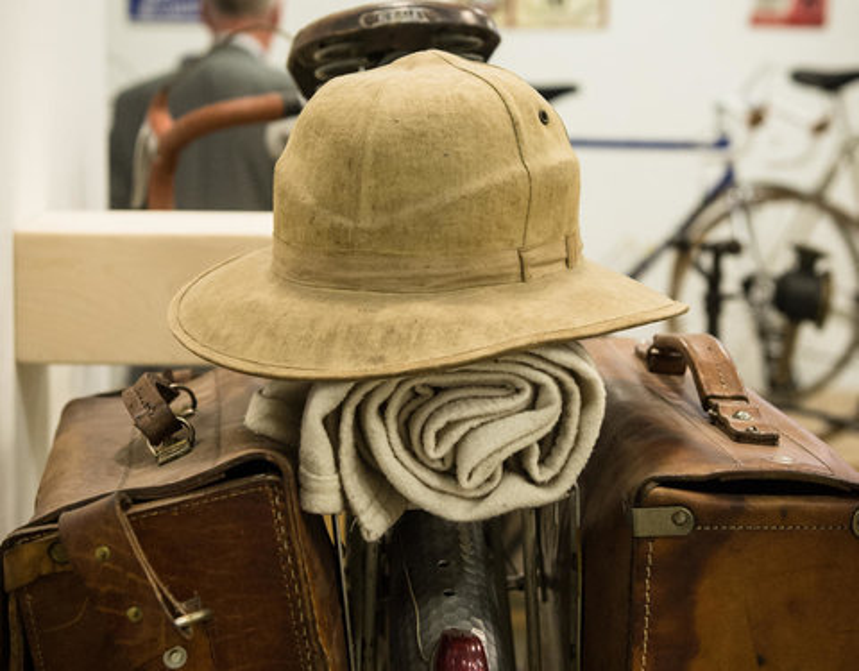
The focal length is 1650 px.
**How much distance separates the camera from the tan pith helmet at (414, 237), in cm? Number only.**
86.3

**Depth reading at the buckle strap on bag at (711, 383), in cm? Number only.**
95.2

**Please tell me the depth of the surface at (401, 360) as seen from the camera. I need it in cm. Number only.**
83.5

